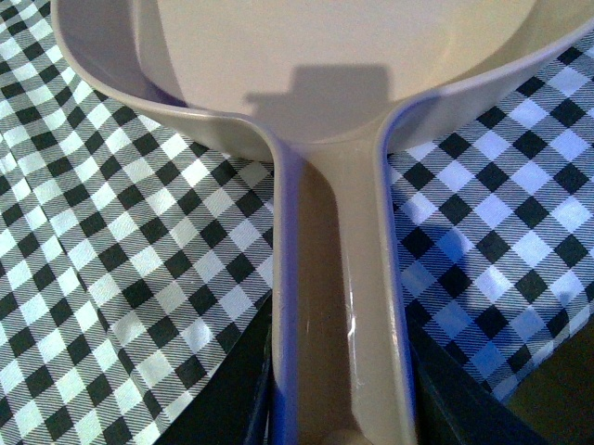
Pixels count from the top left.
* **the surface at x=228, y=413 camera distance:** 63 millimeters
* **the surface at x=327, y=213 camera distance:** 102 millimeters
* **the surface at x=384, y=333 camera distance:** 80 millimeters
* **the surface at x=504, y=401 camera distance:** 149 millimeters
* **the surface at x=390, y=331 camera distance:** 78 millimeters
* **the surface at x=455, y=333 camera distance:** 138 millimeters
* **camera depth of the surface at x=469, y=245:** 144 millimeters
